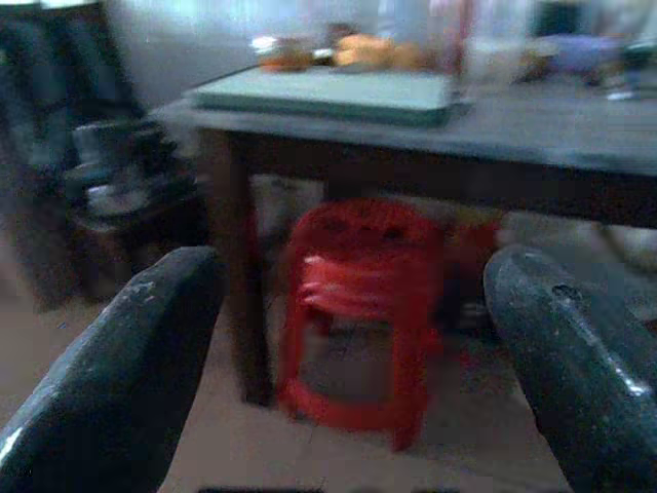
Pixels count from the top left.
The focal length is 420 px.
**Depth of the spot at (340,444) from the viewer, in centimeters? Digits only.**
85.3

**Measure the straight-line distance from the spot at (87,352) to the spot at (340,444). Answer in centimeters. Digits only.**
88.7

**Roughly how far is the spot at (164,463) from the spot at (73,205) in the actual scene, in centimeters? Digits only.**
110.4

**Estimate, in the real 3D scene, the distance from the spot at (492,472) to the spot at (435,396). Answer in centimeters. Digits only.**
18.1

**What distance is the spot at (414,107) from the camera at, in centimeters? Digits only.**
48.7

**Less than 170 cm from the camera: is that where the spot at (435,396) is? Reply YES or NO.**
YES

